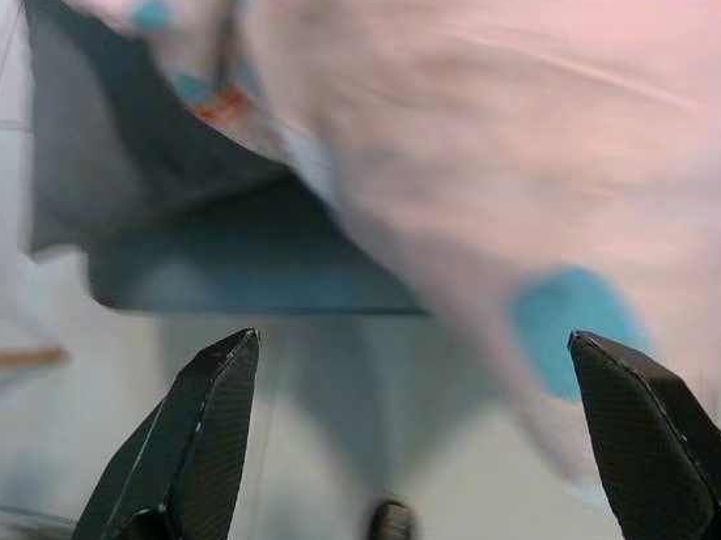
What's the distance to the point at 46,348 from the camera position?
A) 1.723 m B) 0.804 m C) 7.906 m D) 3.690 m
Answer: B) 0.804 m
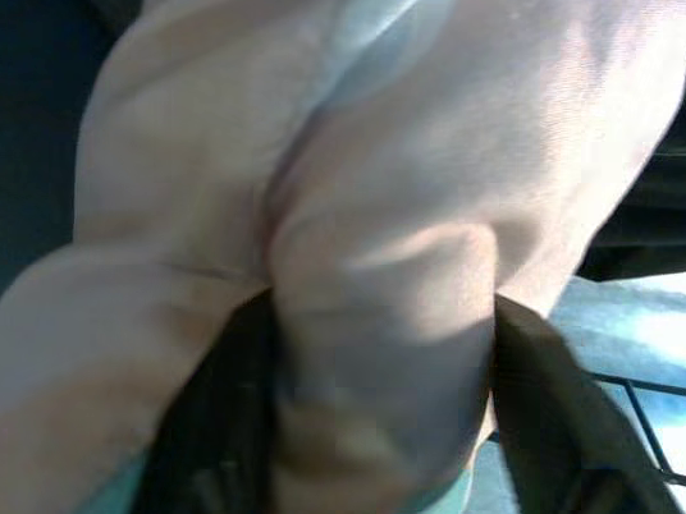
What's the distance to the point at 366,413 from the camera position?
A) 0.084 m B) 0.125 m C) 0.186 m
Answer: A) 0.084 m
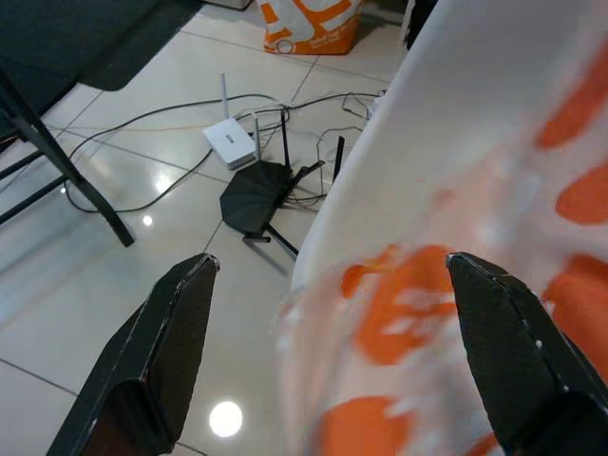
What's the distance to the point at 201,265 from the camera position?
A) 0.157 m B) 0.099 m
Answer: B) 0.099 m
